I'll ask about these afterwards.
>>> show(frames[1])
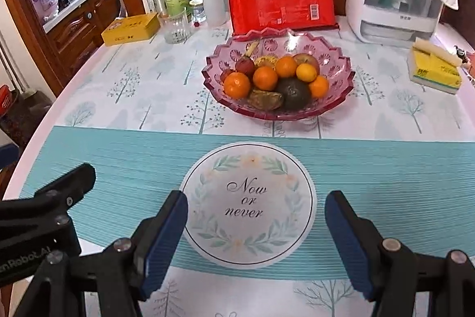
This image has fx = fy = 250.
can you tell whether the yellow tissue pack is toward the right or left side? left
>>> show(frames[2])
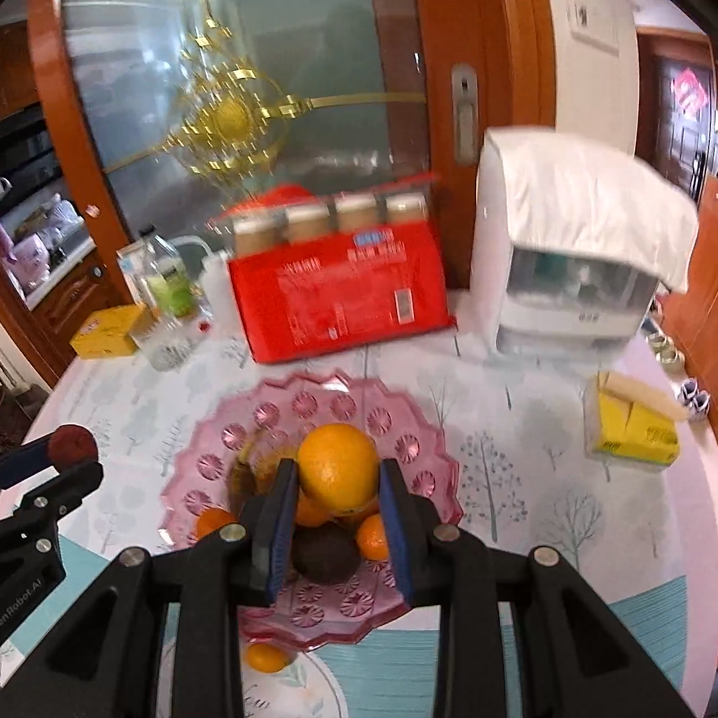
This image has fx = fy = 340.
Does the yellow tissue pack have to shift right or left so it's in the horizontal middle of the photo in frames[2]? right
